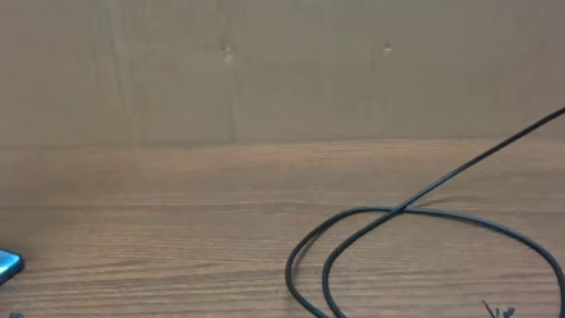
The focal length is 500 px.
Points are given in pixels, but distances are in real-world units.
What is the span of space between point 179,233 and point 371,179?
0.678 ft

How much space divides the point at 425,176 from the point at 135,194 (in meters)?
0.311

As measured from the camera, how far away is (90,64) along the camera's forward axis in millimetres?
633

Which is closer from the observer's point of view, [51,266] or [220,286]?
[220,286]

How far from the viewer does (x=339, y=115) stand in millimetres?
625

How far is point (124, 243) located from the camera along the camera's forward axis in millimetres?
450

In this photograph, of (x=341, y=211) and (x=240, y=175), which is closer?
(x=341, y=211)

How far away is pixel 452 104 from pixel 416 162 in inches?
3.93

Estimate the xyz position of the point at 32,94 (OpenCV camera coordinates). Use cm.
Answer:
(-34.2, -8.9, 66.1)

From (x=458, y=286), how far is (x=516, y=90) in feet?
1.028

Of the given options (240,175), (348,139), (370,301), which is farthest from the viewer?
(348,139)

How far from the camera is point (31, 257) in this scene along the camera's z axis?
0.442 m

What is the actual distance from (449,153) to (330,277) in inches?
10.05

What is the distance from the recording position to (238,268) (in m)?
0.404

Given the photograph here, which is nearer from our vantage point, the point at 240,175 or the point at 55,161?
the point at 240,175

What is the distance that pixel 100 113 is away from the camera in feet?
2.174

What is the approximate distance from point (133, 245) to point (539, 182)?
0.401 metres

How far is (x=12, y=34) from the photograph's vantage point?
62.7 centimetres

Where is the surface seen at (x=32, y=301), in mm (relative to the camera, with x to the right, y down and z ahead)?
(-201, 115, 386)

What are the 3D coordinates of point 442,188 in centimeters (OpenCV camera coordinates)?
(15.9, 3.0, 50.5)

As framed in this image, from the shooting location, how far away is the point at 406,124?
2.033ft

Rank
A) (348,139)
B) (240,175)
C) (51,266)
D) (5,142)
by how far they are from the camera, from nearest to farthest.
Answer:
1. (51,266)
2. (240,175)
3. (348,139)
4. (5,142)

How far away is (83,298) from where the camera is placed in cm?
38.5
